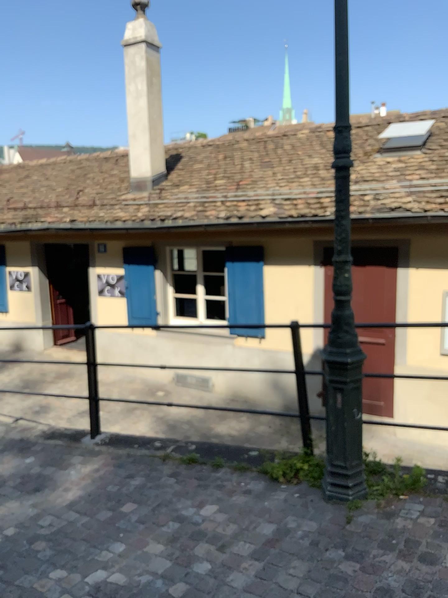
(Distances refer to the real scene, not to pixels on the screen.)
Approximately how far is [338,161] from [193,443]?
2.41 metres

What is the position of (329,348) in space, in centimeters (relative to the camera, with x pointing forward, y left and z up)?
(280, -58, -28)

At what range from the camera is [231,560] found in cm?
248

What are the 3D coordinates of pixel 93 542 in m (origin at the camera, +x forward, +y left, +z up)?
(2.76, 0.72, -1.34)

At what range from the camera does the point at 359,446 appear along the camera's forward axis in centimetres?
293

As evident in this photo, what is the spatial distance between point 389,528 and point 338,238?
153cm

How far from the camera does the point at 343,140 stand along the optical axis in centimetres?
272

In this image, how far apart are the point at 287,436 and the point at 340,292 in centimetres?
144

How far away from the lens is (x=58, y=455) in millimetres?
4137

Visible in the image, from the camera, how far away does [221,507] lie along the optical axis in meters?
2.97

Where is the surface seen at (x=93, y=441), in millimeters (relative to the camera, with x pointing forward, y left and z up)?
(4371, 1140, -1248)

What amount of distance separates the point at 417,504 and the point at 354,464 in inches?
15.2

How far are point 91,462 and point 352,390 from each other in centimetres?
220

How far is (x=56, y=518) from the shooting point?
10.0 feet

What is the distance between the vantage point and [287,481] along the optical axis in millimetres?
3170

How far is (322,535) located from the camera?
2580mm

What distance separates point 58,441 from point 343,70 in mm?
3717

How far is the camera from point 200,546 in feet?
8.58
